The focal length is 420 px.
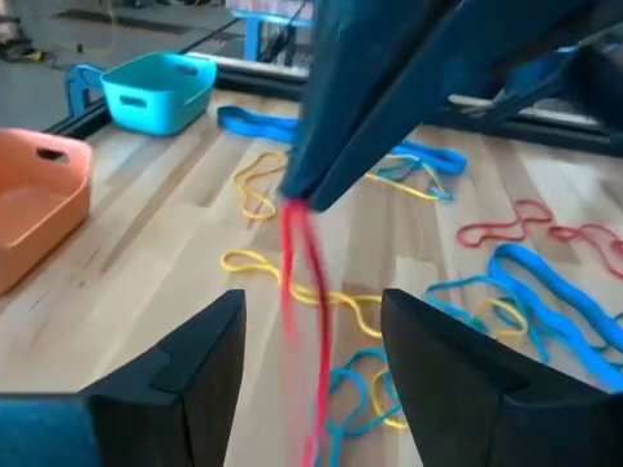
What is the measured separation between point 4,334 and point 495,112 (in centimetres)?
65.4

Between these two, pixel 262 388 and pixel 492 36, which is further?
pixel 262 388

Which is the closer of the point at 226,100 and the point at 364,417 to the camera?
the point at 364,417

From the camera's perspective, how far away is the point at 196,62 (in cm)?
58.5

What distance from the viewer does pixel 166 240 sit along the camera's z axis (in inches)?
13.80

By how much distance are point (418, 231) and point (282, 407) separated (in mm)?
234

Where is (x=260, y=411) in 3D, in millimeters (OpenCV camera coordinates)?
(-30, 103, 240)

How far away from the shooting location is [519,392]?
61mm

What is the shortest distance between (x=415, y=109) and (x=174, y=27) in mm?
4864

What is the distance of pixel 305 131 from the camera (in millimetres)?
94

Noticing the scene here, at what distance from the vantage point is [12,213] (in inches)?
13.36

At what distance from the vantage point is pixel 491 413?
0.210ft

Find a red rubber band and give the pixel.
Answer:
(322, 301)

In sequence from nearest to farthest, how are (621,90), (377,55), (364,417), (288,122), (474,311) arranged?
(377,55), (621,90), (364,417), (474,311), (288,122)

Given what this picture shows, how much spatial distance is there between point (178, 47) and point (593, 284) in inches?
157.83

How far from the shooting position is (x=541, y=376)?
6.5 cm

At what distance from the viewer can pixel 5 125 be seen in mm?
2239

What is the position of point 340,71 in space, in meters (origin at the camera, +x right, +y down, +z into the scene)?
(0.006, -0.033, 0.087)
